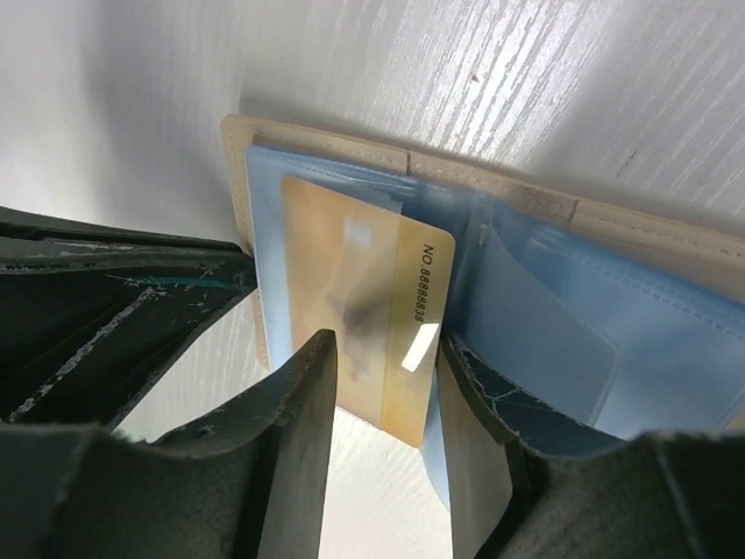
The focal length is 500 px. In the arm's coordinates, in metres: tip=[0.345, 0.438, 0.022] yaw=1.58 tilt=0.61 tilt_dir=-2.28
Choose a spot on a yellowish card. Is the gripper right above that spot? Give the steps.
Yellowish card: at (367, 256)
Where the gripper would land: (387, 335)
Error right in the image: about -0.005 m
Error up in the image: about 0.026 m
Image right, in the arm's axes = (cos(yaw), sin(yaw)) = (cos(1.58), sin(1.58)) = (-0.009, 1.000)
Image up, in the arm's axes = (-sin(yaw), cos(yaw)) = (-1.000, -0.009)
Move = error right * image right + error up * image up = -0.005 * (-0.009, 1.000) + 0.026 * (-1.000, -0.009) = (-0.026, -0.005) m
New position = tip + move = (0.345, 0.438) + (-0.026, -0.005) = (0.319, 0.433) m
Distance to move = sqrt((-0.026)^2 + (-0.005)^2) = 0.026 m
Lined up (within 0.02 m)? 0.026 >= 0.02, so no
